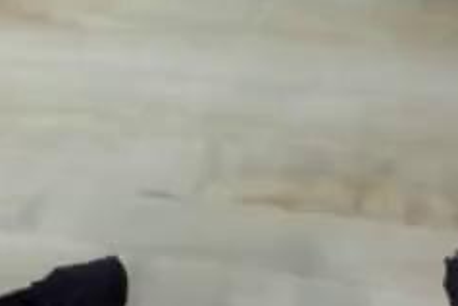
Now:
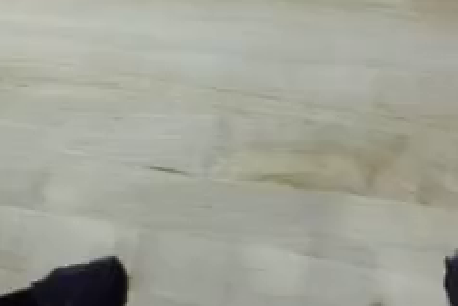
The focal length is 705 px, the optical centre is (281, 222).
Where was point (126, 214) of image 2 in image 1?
[117, 239]
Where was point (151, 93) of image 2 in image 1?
[143, 122]
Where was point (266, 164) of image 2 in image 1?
[256, 188]
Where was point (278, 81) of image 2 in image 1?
[267, 109]
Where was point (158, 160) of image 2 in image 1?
[150, 186]
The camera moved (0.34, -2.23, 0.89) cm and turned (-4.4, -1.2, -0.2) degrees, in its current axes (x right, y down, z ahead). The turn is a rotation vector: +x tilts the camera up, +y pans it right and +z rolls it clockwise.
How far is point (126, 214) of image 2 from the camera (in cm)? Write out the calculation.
Same point in image 1: (117, 239)
Lens distortion: small
Without the rotation = (117, 239) rotated by (4.4, 1.2, 0.2) degrees = (132, 184)
Shift in y = 184 - 214 = -30 px
Pixels from centre = 184 - 222 = -38 px
Depth = (focal length * move down - pixels from centre * move ahead) / shift = (705 * (-2.23) - (-38) * 0.89) / (-30) = (-1572.15 - (-33.82)) / (-30) = -1538.33 / (-30) = 51.3 cm
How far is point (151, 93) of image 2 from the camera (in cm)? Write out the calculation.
Same point in image 1: (143, 122)
Lens distortion: small
Without the rotation = (143, 122) rotated by (4.4, 1.2, 0.2) degrees = (157, 66)
Shift in y = 66 - 93 = -27 px
Pixels from centre = 66 - 222 = -156 px
Depth = (focal length * move down - pixels from centre * move ahead) / shift = (705 * (-2.23) - (-156) * 0.89) / (-27) = (-1572.15 - (-138.84)) / (-27) = -1433.31 / (-27) = 53.1 cm
